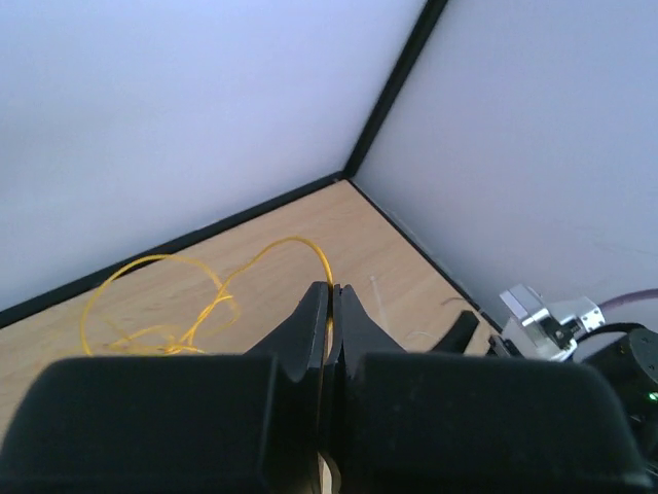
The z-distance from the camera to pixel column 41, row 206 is 48.8 cm.
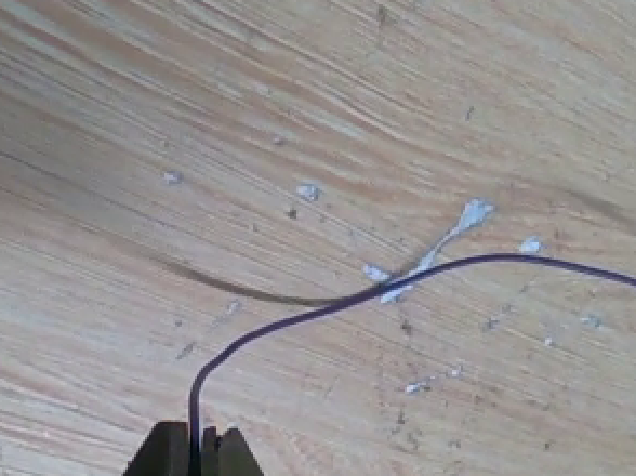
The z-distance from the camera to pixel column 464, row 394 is 25.8 cm.
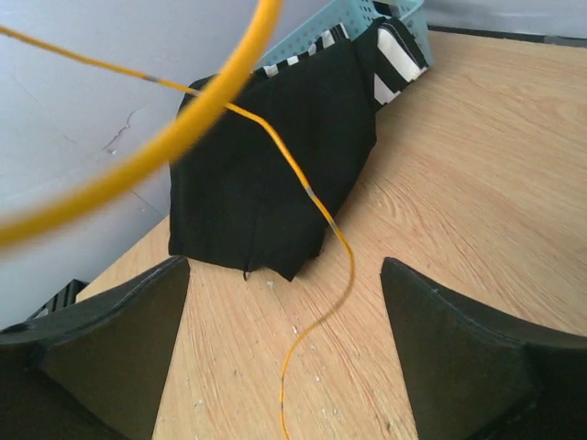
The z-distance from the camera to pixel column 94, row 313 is 8.4 cm.
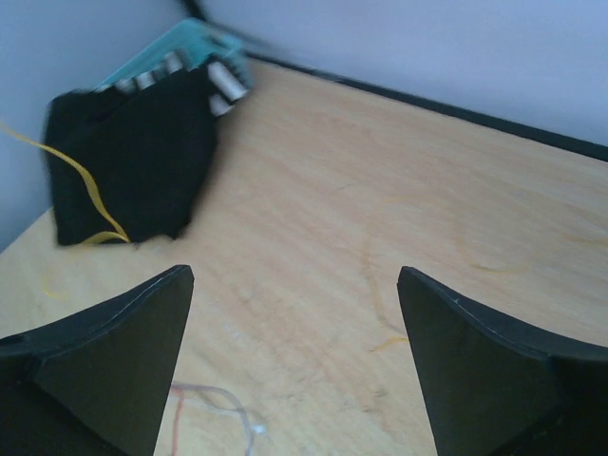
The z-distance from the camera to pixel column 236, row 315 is 45.4 cm.
